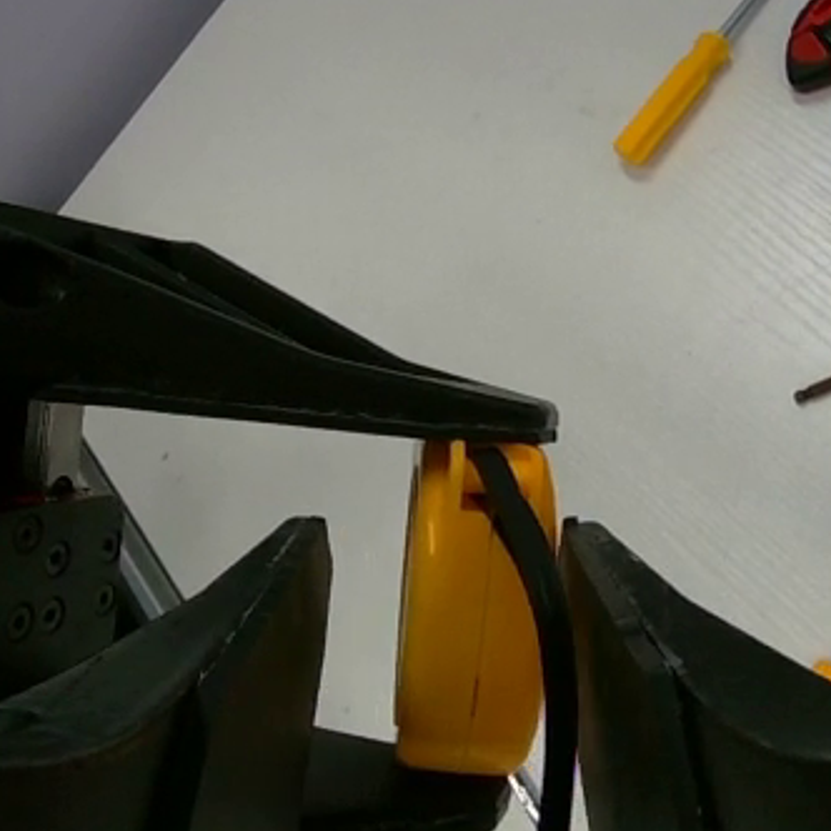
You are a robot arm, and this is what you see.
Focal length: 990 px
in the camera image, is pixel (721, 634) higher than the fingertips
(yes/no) No.
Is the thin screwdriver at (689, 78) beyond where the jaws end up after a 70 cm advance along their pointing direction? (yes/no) no
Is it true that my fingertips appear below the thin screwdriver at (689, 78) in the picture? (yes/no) Yes.
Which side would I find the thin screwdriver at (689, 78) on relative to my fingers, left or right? Confirmed: right.
